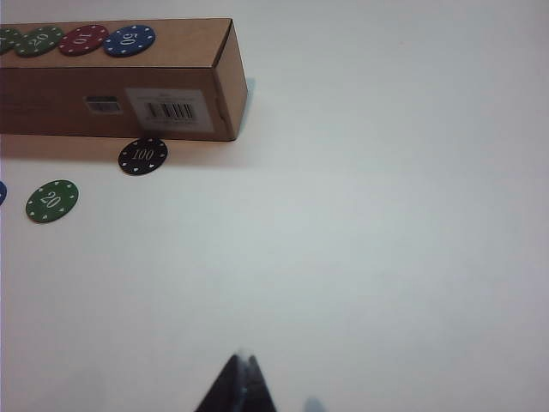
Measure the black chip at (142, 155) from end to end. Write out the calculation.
Actual span ≈ 3.9 cm
Endpoints: (120, 167), (165, 145)
Apparent span = sqrt((165 - 120)^2 + (167 - 145)^2) = 50 px
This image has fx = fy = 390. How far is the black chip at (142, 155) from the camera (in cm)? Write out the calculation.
Depth = focal length * actual span / apparent span = 390 * 3.9 / 50 = 30.4 cm
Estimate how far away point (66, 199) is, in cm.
29.4
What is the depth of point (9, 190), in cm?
30.7
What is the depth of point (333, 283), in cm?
23.3
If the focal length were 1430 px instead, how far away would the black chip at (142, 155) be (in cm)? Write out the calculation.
Depth = focal length * actual span / apparent span = 1430 * 3.9 / 50 = 111.5 cm
